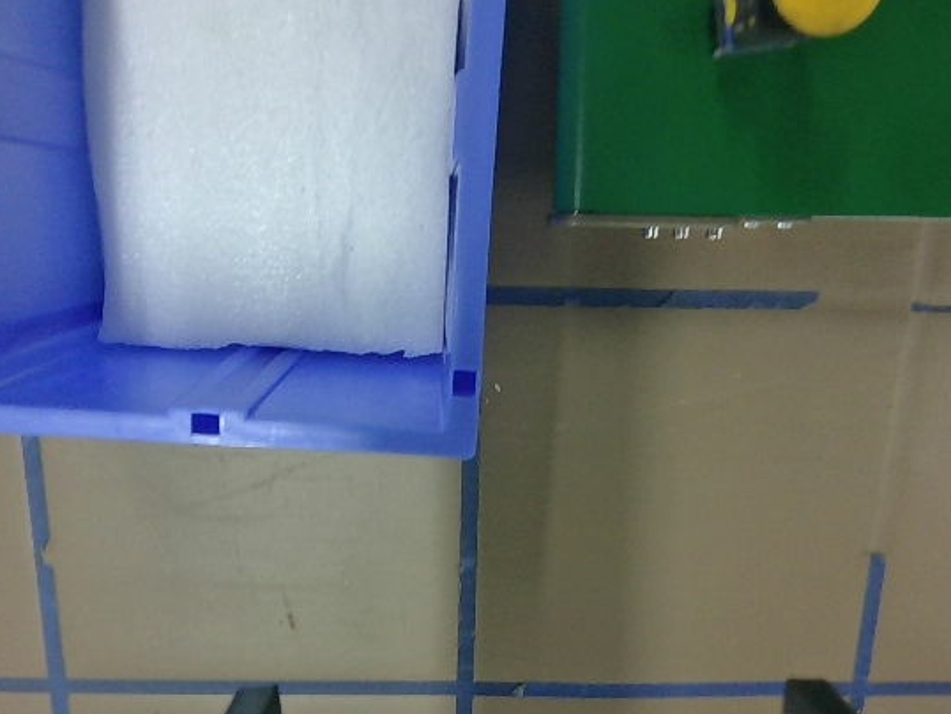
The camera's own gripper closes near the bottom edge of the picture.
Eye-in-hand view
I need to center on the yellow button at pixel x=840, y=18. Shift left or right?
Right!
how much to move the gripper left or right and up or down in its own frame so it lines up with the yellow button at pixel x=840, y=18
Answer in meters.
The gripper should go 0.121m to the right and 0.182m up.
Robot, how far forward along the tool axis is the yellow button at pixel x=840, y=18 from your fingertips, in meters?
About 0.154m, forward only.
